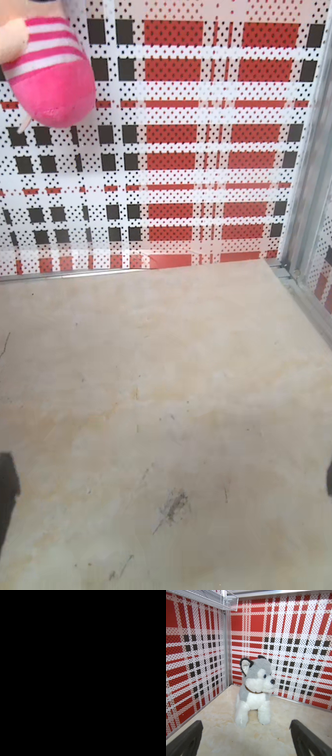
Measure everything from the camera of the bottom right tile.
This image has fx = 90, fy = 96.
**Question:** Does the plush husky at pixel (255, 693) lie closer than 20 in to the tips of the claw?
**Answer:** Yes

